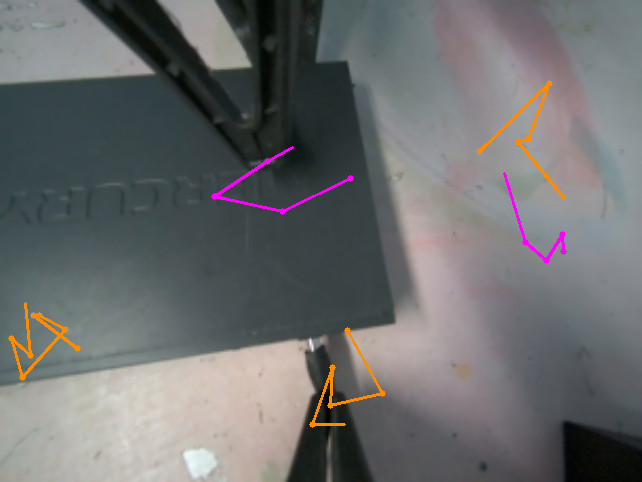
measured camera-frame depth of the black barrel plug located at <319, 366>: 3.9 inches
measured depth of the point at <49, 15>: 5.9 inches
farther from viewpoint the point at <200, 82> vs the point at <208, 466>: the point at <208, 466>
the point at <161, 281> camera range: 3.8 inches
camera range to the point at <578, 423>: 4.2 inches
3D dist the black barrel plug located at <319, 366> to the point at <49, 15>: 8.5 inches
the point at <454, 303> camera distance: 4.6 inches
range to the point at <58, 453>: 3.8 inches
